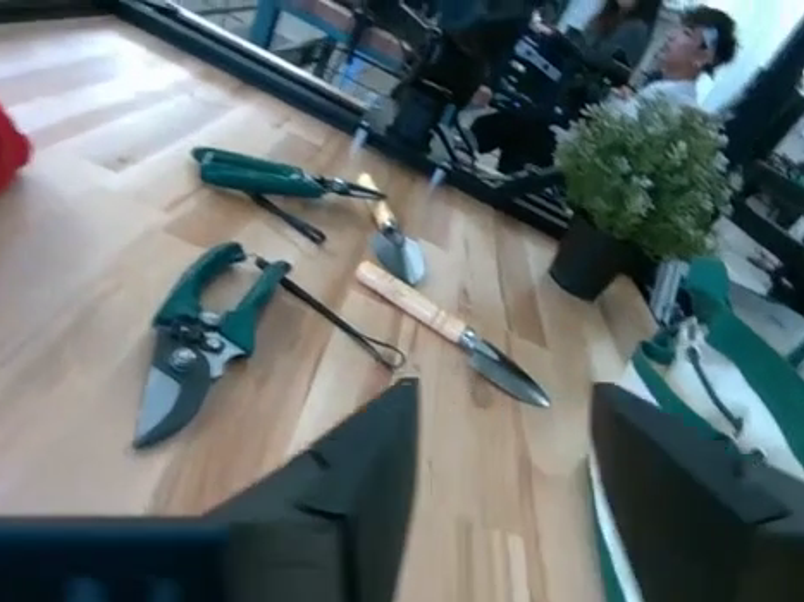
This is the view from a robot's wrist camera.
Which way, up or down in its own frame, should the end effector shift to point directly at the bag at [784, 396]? Down.
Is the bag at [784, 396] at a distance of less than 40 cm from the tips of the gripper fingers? yep
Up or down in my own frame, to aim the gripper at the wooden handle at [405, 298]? Down.
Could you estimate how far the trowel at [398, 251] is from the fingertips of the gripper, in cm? Approximately 39.1 cm.
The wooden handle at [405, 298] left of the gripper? yep
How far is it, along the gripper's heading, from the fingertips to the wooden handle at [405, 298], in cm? Approx. 30.6 cm.
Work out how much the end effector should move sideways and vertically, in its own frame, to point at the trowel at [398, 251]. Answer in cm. Left: 6.0 cm / down: 6.0 cm.
